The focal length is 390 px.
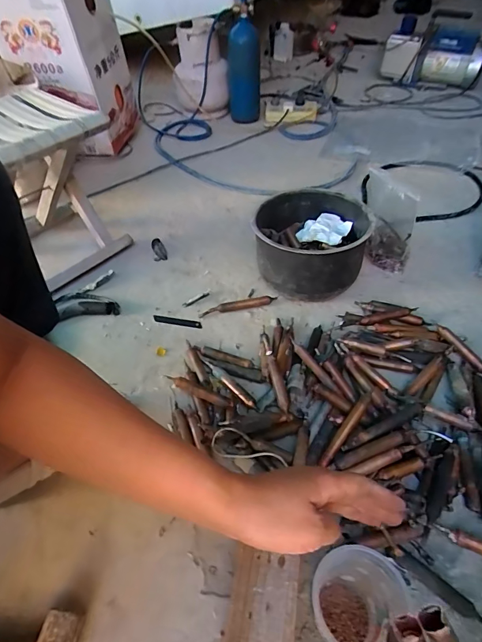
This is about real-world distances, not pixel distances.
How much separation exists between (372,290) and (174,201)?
1.875ft

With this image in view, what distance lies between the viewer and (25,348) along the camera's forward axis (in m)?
0.305

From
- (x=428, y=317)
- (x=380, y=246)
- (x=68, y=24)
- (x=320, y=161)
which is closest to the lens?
(x=428, y=317)

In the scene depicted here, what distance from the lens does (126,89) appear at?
49.59 inches

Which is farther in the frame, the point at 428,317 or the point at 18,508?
the point at 428,317

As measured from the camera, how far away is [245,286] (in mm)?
839

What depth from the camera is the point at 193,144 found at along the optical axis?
130.7 cm

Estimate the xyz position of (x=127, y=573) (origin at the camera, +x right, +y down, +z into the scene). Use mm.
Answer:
(-140, 311, 481)

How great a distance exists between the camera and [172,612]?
17.92 inches

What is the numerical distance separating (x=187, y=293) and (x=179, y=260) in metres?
0.109

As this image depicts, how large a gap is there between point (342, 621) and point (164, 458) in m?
0.324

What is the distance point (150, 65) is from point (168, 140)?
689 mm

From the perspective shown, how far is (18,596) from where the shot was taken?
0.463m

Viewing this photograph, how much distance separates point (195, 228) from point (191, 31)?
0.714 m

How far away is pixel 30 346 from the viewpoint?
0.309m

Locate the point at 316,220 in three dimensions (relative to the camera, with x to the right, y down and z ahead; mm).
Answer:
(160, -213, 828)

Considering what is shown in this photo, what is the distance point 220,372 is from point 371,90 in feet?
5.003

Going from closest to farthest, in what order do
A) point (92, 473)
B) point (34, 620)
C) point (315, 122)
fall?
point (92, 473) → point (34, 620) → point (315, 122)

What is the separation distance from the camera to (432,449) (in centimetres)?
58.3

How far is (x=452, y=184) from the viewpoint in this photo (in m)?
1.094

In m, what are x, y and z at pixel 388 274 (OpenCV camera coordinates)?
(0.316, -0.100, 0.837)

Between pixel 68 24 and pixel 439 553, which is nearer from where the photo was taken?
pixel 439 553

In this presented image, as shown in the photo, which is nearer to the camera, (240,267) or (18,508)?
(18,508)
